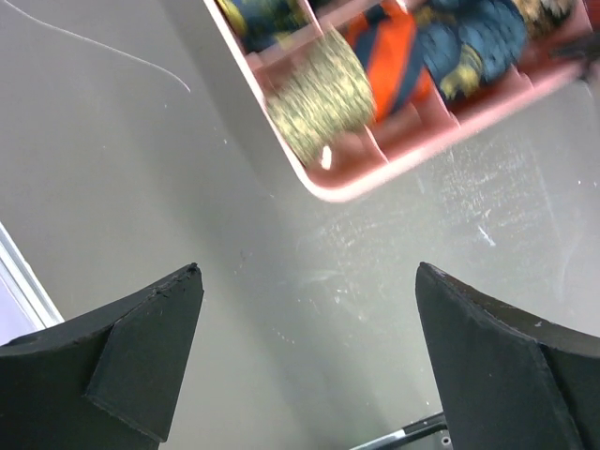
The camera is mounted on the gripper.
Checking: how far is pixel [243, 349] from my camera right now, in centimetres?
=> Somewhere near 39.9 cm.
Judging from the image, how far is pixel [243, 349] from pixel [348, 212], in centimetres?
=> About 18.7 cm.
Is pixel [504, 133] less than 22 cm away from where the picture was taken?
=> no
